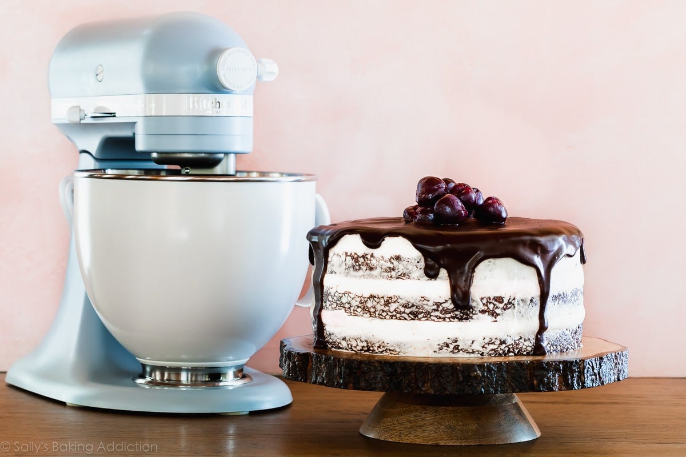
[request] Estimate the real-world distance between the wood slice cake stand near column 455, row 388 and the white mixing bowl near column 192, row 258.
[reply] 288 mm
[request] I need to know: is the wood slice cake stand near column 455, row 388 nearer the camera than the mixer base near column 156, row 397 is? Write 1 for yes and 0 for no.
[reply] 1
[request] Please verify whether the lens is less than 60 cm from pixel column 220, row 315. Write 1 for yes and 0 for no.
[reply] 0
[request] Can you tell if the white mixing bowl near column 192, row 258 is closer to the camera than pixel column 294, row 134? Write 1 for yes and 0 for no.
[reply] 1
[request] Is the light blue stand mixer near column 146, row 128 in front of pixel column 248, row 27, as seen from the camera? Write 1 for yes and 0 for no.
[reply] 1
